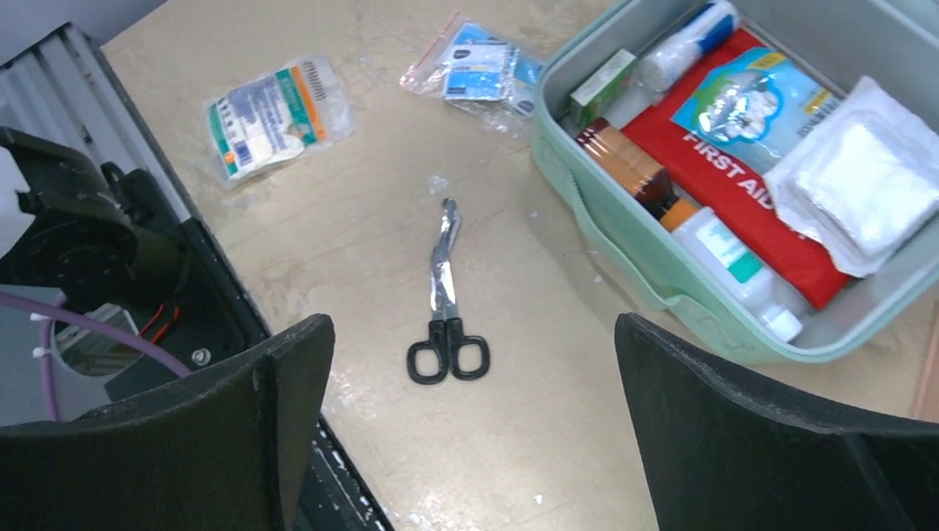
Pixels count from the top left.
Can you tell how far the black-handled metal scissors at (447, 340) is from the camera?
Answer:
36.7 cm.
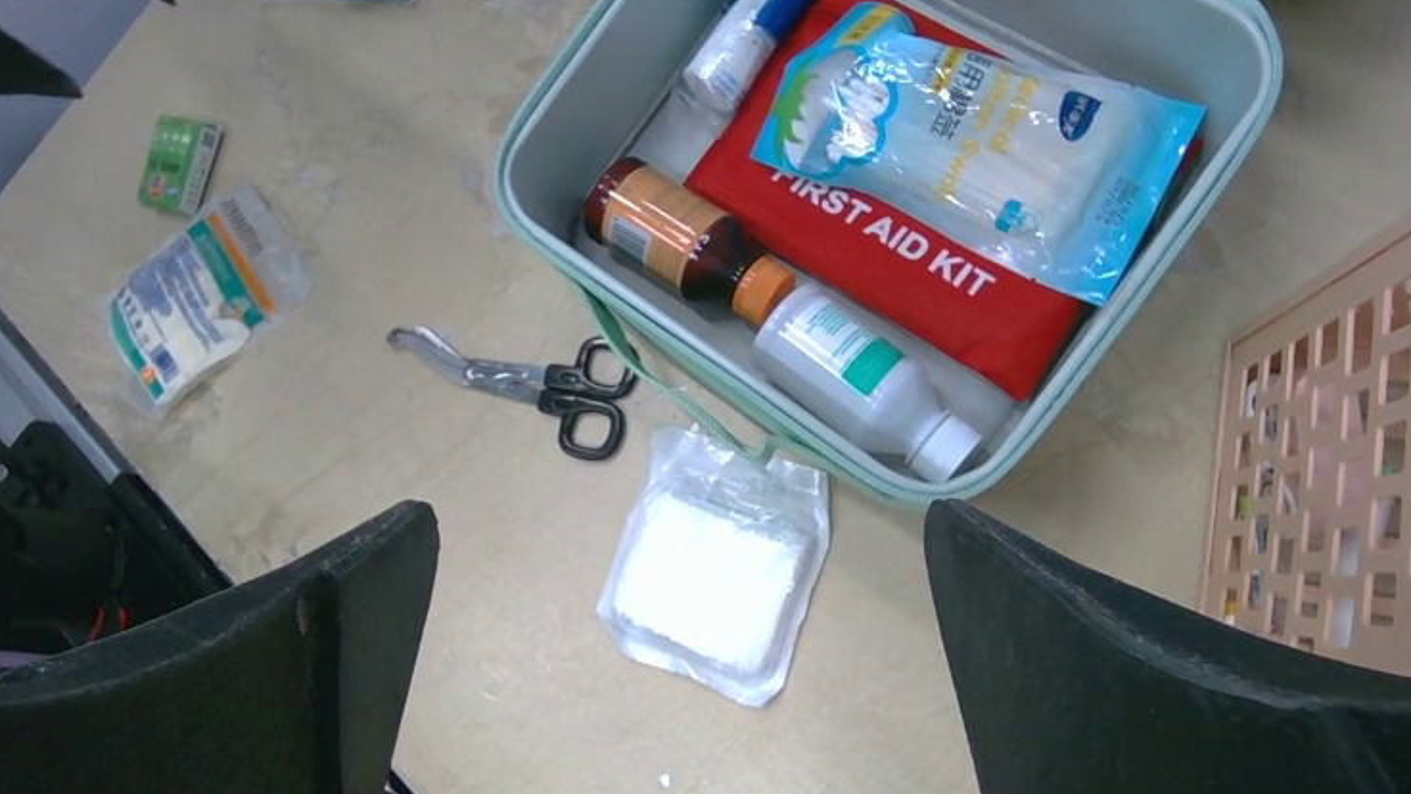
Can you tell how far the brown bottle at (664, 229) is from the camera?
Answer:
37.3 cm.
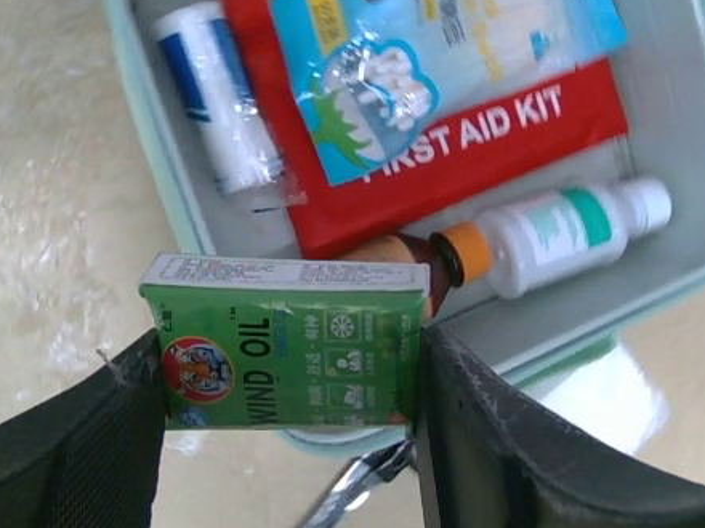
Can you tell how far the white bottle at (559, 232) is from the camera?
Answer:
33.1 cm.
